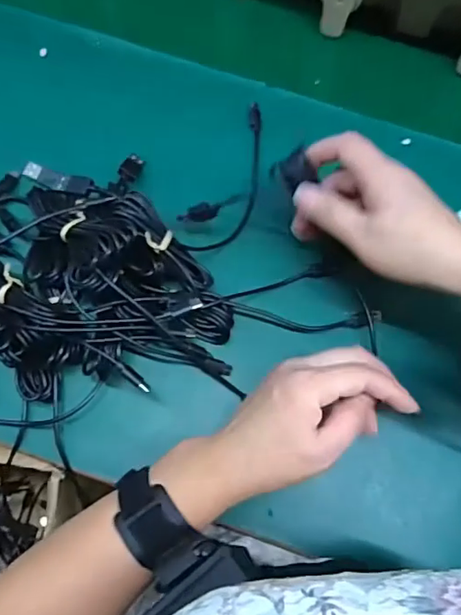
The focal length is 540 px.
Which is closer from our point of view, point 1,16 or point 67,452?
point 67,452

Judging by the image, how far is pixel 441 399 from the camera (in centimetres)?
40.1

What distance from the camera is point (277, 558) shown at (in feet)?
1.211

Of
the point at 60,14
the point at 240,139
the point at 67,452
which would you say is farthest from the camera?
the point at 60,14

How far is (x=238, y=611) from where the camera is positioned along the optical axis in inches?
8.89

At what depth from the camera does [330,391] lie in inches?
12.23

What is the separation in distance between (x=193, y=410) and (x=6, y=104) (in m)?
0.341

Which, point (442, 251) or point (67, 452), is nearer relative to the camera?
point (442, 251)

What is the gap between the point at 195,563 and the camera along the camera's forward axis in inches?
12.08

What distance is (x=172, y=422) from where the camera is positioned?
396 millimetres

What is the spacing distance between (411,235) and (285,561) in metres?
0.233

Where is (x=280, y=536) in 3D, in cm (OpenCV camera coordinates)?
(3.5, 16.1, 37.1)

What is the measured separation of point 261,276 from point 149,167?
15.2 centimetres

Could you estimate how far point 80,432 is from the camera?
384 millimetres

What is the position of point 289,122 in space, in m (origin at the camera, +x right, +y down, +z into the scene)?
(0.050, -0.156, 0.461)

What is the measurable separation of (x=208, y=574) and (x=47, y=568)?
0.327 feet

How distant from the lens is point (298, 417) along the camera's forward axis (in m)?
0.299

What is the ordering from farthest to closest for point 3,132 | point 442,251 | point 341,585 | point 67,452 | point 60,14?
point 60,14 > point 3,132 > point 67,452 > point 442,251 > point 341,585

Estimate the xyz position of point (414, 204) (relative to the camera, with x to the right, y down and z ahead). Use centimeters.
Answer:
(10.4, -5.8, 30.9)

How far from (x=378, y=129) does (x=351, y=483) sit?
0.290 meters

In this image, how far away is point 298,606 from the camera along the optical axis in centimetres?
22.8

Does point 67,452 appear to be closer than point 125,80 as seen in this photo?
Yes

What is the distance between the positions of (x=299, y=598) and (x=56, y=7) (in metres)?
0.594
